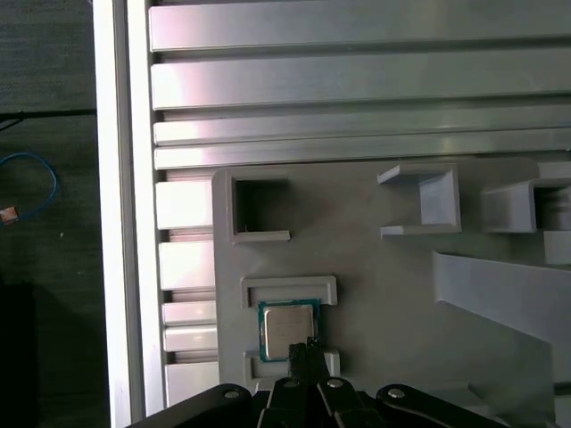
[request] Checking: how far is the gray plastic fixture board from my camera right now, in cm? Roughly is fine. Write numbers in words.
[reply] twenty-three centimetres
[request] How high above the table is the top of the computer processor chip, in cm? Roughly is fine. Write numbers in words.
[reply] two centimetres
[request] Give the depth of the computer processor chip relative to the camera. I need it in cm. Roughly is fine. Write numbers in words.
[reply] twenty-one centimetres
